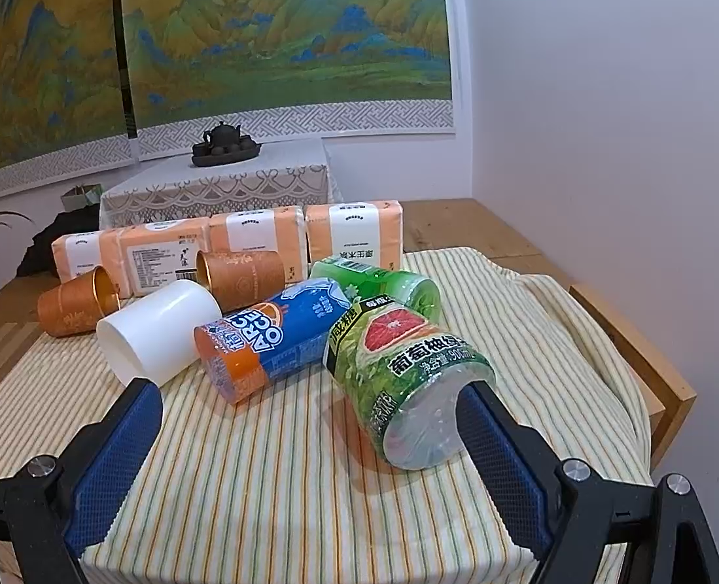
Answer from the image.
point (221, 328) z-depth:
28 cm
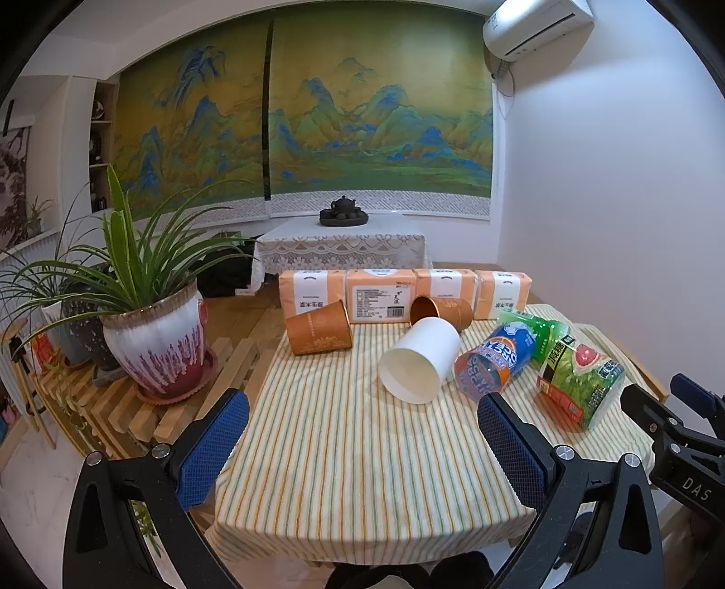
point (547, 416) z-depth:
27 cm
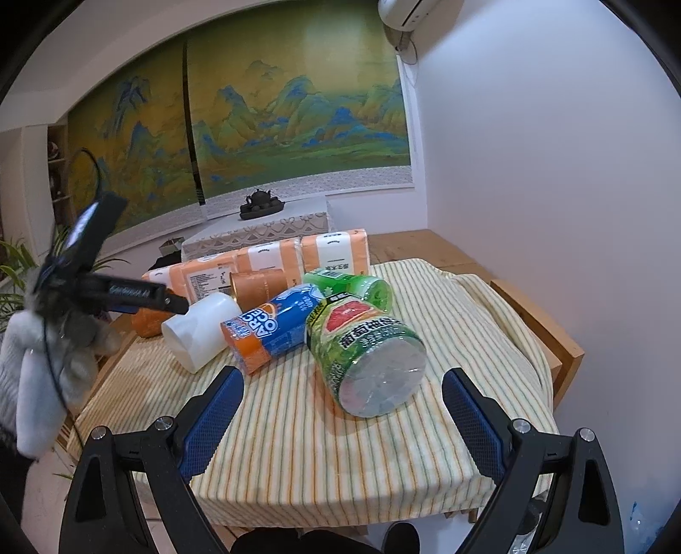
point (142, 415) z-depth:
22 cm
